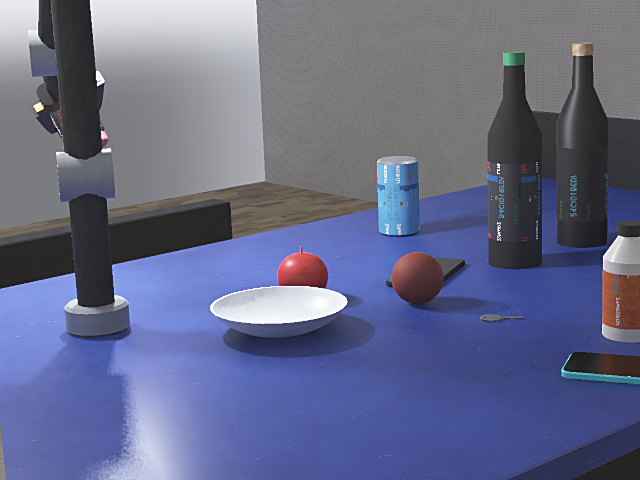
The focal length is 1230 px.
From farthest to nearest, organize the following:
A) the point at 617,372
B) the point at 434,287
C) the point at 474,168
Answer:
1. the point at 474,168
2. the point at 434,287
3. the point at 617,372

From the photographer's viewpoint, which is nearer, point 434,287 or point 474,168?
point 434,287

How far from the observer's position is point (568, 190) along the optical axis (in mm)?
1831

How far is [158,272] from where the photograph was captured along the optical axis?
1.799 meters

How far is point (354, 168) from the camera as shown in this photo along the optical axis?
638.9 centimetres

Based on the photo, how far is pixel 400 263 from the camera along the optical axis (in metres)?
1.561

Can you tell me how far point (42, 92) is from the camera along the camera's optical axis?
172.3cm

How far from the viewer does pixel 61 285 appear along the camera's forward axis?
1748mm

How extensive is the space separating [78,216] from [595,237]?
31.19 inches

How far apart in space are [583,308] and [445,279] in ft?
0.723

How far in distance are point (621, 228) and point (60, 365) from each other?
65.3 centimetres

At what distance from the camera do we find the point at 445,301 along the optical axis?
5.205 feet

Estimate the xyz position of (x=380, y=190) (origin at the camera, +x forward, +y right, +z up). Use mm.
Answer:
(1958, 96, 79)

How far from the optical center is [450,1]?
18.563 ft

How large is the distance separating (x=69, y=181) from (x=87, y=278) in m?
0.123

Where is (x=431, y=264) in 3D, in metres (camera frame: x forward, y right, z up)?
(1.553, 0.141, -0.031)

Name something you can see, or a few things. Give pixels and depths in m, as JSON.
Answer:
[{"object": "bottle", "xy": [514, 175], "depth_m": 1.703}, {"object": "ball", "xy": [417, 278], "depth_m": 1.543}]

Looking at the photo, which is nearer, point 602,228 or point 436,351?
point 436,351
